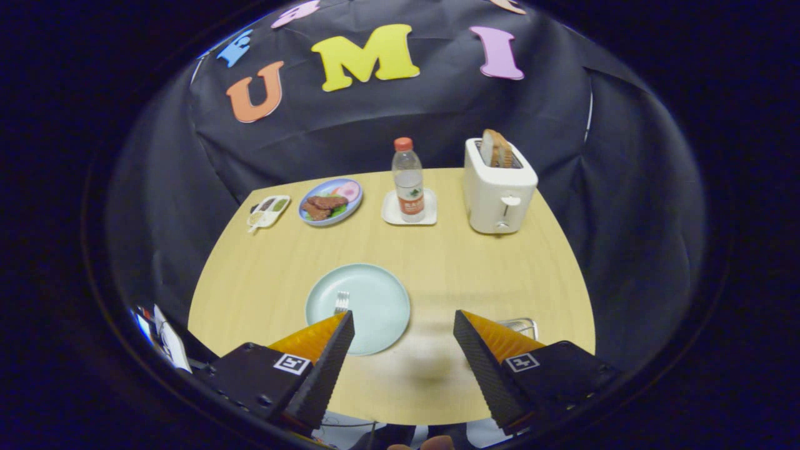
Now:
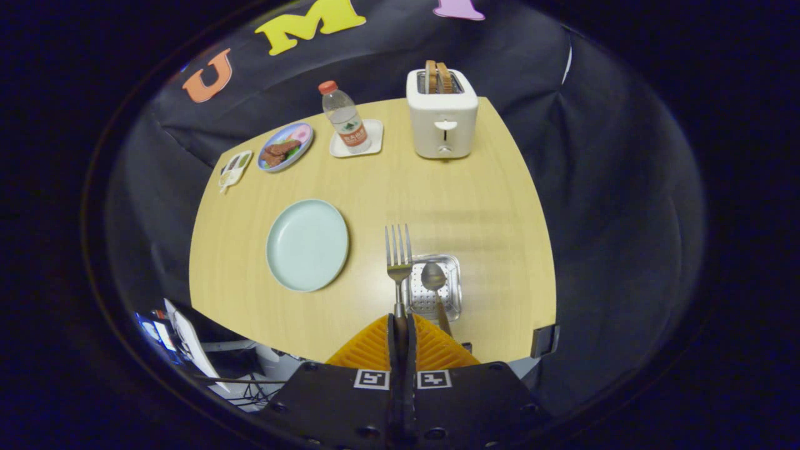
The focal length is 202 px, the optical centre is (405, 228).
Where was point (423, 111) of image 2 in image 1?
[491, 185]
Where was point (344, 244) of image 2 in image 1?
[405, 314]
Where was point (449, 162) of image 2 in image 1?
[501, 237]
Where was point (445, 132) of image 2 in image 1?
[506, 208]
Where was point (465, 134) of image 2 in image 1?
[522, 210]
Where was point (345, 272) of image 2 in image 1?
[400, 342]
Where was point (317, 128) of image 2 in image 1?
[365, 188]
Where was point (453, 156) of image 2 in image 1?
[506, 232]
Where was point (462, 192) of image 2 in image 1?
[515, 265]
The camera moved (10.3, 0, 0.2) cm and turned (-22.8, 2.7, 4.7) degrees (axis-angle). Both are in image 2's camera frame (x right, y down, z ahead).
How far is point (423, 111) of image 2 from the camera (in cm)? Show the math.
Match in image 1: (491, 185)
Lens distortion: too large to triangulate
Estimated depth: about 28.1 cm
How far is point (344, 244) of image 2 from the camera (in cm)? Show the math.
Match in image 1: (405, 314)
Lens distortion: too large to triangulate
Estimated depth: about 36.7 cm
